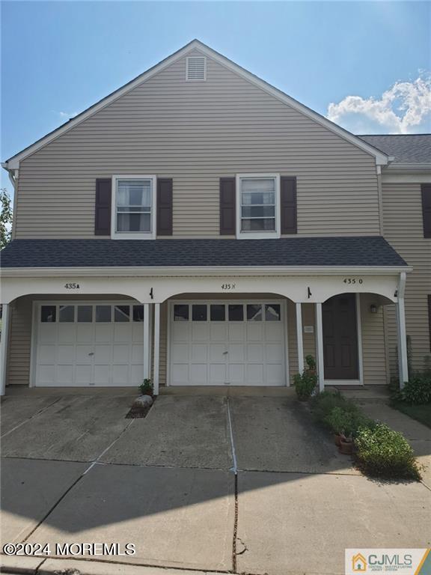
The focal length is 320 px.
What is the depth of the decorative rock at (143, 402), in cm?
649.2
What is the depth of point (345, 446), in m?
4.570
